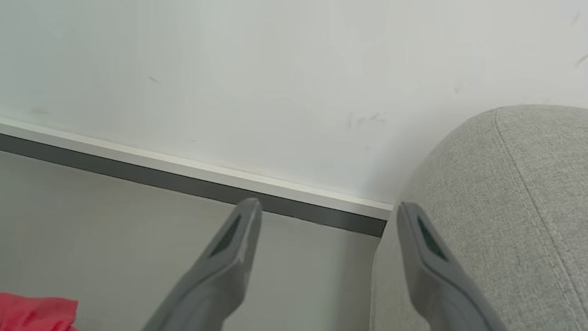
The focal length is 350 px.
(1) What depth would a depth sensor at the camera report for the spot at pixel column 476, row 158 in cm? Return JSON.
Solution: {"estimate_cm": 23.8}
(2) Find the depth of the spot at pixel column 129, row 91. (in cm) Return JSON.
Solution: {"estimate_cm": 51.1}
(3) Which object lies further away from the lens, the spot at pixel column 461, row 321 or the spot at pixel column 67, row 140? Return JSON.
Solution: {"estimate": "spot at pixel column 67, row 140"}
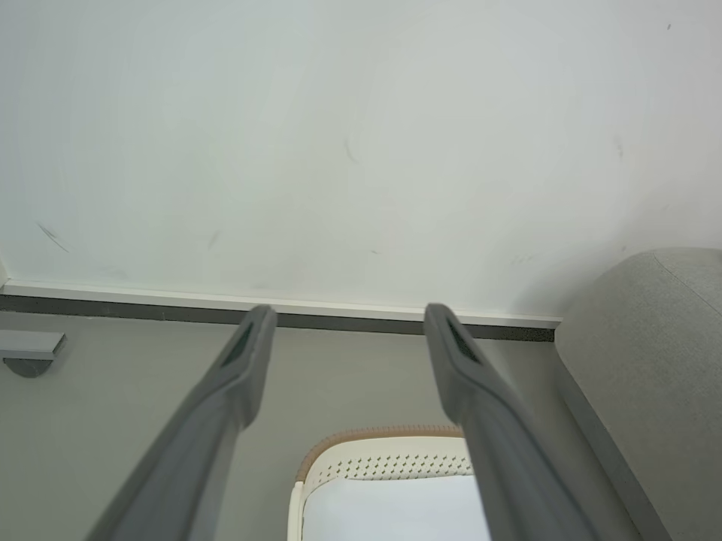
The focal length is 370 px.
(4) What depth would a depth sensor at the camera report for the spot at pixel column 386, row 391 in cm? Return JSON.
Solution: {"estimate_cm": 66.0}
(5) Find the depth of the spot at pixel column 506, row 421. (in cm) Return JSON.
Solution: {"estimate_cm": 6.7}
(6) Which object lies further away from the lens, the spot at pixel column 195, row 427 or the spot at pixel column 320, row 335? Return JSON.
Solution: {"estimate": "spot at pixel column 320, row 335"}
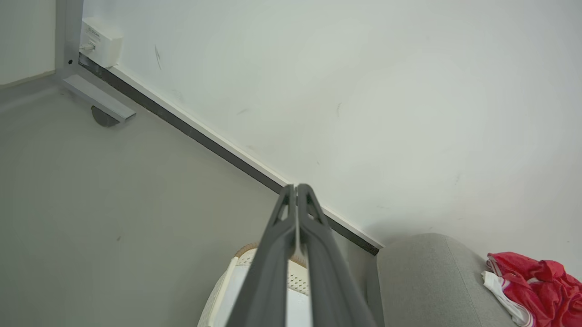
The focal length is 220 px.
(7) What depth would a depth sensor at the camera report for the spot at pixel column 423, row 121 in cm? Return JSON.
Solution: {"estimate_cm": 57.9}
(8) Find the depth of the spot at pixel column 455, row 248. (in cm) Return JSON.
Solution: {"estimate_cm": 59.7}
